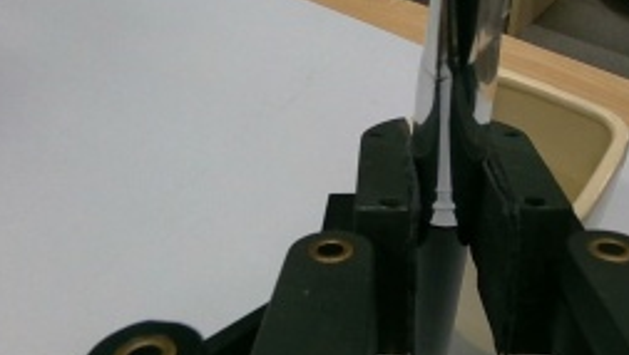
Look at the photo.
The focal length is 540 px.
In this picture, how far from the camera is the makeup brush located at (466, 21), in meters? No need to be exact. 0.07m
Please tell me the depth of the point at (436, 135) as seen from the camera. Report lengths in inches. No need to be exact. 3in
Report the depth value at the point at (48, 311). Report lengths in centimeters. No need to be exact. 30cm
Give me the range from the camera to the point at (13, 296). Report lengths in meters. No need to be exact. 0.31m
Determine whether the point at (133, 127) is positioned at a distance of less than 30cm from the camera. No
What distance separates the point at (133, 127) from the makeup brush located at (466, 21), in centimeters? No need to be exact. 37cm
